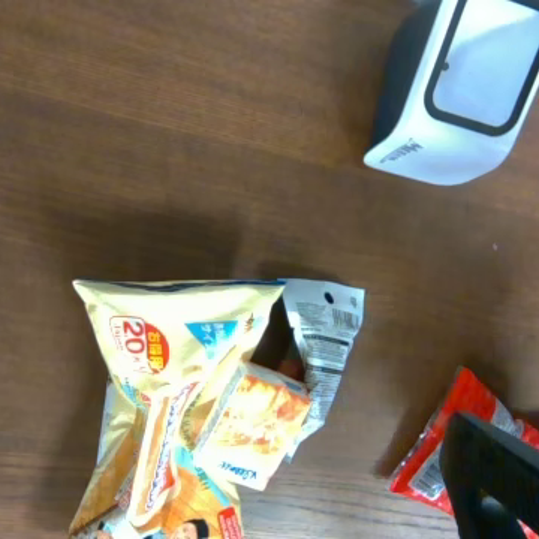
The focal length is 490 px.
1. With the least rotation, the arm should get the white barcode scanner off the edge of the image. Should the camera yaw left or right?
Left
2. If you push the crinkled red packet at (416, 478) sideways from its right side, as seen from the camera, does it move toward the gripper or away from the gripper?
Toward the gripper
